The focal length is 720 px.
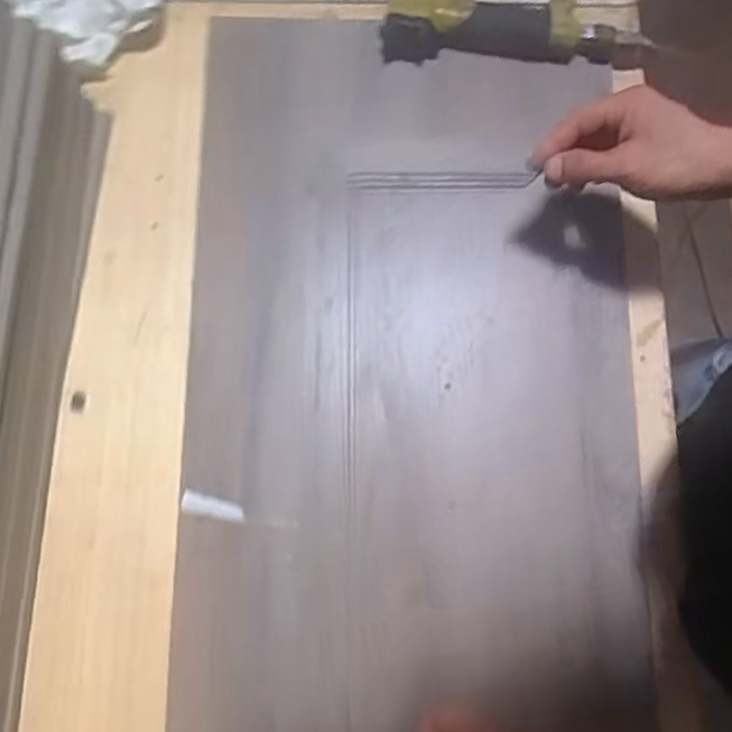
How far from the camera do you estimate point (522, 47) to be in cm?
64.8

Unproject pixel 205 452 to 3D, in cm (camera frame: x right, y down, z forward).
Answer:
(-12.8, 6.9, 58.6)

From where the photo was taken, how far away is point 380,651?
0.544 meters

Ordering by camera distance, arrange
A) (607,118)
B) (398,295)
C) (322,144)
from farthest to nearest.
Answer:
(322,144) → (398,295) → (607,118)

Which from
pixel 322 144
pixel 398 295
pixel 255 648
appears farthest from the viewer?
pixel 322 144

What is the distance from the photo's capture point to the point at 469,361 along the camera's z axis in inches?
23.21

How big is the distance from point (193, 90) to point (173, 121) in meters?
0.036

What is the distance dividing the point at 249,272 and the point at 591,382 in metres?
0.298

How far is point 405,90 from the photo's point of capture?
67.8 centimetres

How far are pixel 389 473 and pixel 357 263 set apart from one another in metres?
0.177

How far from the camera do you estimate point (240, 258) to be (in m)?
0.596

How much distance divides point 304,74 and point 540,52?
0.219 m

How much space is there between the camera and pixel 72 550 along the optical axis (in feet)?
1.915

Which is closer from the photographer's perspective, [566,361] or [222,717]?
[222,717]

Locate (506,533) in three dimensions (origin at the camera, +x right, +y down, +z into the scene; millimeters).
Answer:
(112, 133, 567)

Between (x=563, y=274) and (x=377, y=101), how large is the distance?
24.3 centimetres

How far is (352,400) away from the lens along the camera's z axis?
588 millimetres

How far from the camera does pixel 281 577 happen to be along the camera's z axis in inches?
22.07

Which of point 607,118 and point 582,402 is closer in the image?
point 607,118

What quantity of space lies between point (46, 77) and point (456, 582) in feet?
1.694

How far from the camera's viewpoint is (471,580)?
560 millimetres

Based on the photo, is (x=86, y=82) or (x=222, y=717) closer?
(x=222, y=717)

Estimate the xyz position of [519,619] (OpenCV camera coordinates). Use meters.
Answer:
(0.119, 0.196, 0.551)
